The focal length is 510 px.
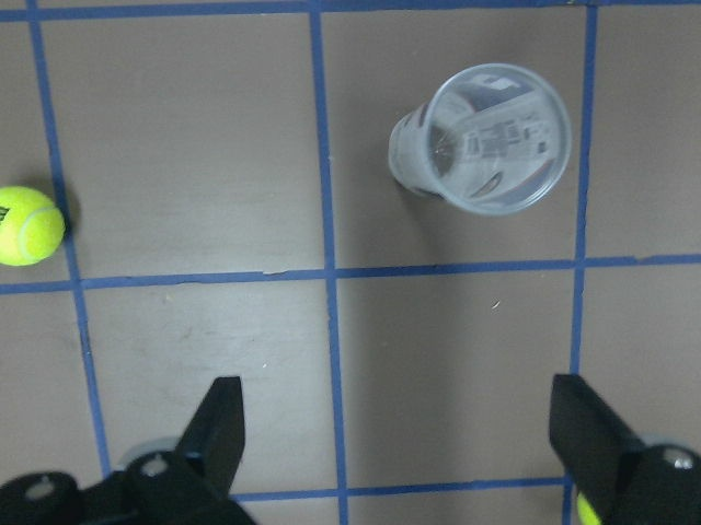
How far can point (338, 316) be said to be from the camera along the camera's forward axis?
1.626 feet

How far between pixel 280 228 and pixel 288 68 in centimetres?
14.1

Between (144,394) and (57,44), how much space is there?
32.8 centimetres

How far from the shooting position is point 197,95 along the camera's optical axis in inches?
17.69

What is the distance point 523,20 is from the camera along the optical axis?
44.7cm

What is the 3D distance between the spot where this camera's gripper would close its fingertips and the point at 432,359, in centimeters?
35.9

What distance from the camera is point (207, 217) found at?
472 mm

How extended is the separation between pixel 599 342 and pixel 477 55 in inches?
11.95

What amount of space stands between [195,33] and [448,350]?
37.1 centimetres

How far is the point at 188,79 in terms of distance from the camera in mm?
446

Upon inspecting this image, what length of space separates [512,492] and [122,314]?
43.8 cm

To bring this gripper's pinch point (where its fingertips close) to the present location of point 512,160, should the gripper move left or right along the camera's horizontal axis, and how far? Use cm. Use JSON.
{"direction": "right", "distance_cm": 9.0}

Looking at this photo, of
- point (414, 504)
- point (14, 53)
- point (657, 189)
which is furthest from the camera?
point (414, 504)

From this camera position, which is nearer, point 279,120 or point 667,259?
point 279,120

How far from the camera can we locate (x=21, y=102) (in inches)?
17.50

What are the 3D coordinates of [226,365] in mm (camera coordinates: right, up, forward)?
(-130, -103, 502)

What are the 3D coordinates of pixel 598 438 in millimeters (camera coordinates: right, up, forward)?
(53, -40, 114)

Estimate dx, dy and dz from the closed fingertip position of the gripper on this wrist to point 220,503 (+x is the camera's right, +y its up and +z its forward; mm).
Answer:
(-33, 0, -78)

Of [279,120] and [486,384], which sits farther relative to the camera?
[486,384]

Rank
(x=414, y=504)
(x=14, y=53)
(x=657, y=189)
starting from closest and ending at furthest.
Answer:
(x=14, y=53), (x=657, y=189), (x=414, y=504)

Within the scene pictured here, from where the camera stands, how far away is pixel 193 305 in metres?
0.488

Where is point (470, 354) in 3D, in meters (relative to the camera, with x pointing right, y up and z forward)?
(0.110, -0.094, 0.509)

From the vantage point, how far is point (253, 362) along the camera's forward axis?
50.2cm

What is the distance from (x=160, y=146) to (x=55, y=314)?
19.2cm

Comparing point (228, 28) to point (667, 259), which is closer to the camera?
point (228, 28)

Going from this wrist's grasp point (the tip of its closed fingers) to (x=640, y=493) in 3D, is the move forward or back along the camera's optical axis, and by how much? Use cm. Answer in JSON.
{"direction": "back", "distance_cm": 7.2}

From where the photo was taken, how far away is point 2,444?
1.675 feet
